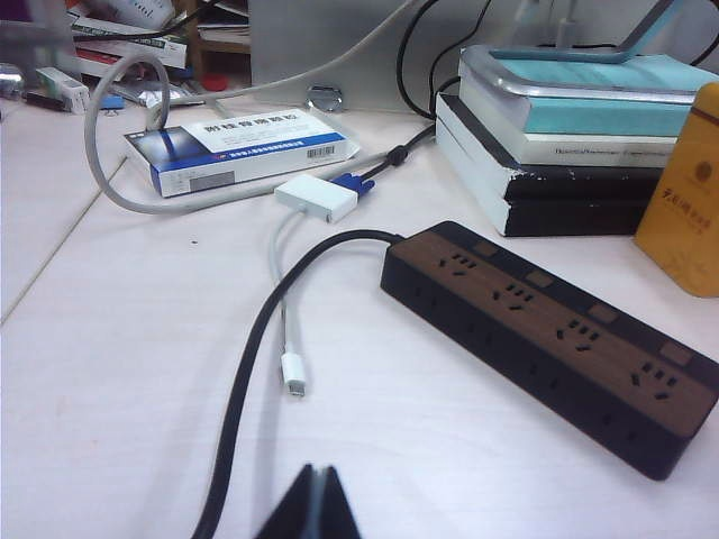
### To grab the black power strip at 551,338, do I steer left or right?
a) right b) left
a

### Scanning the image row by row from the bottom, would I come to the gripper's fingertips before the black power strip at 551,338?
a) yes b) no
a

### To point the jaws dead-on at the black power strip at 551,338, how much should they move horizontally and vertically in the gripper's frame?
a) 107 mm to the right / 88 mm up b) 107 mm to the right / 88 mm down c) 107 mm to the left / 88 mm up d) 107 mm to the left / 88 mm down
b

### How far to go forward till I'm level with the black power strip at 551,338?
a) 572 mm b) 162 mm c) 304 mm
b

